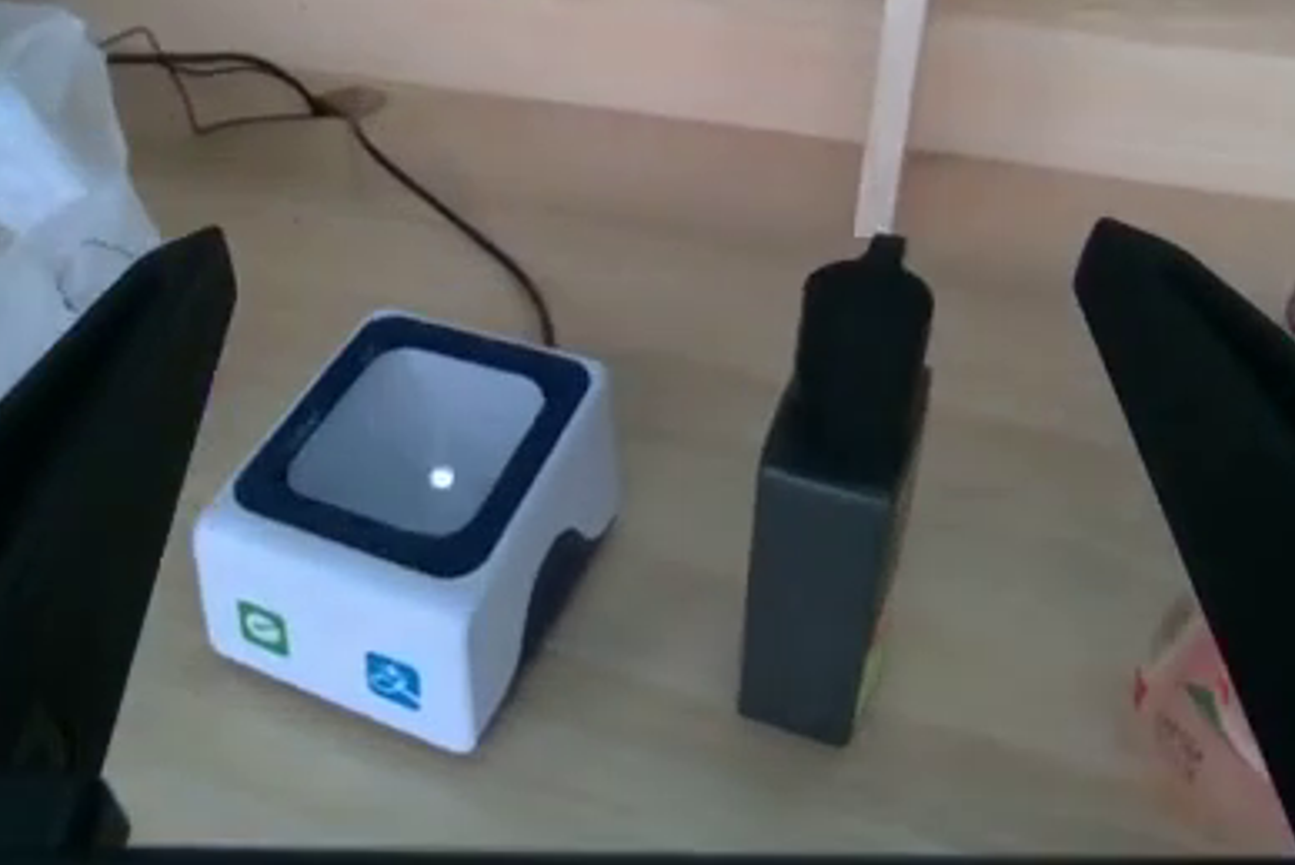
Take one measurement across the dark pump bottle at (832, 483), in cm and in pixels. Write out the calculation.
Real span ≈ 3.6 cm
Edge pixels: (757, 470), (908, 498)
Span in the image = √((908 - 757)² + (498 - 470)²) = 154 px
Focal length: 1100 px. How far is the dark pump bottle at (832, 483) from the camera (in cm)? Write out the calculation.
Depth = focal length × real span / span in the image = 1100 × 3.6 / 154 = 25.7 cm
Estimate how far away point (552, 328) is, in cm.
48.9
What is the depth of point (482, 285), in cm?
53.0
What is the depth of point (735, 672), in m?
0.341
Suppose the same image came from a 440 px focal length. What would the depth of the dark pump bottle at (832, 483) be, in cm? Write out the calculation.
Depth = focal length × real span / span in the image = 440 × 3.6 / 154 = 10.3 cm
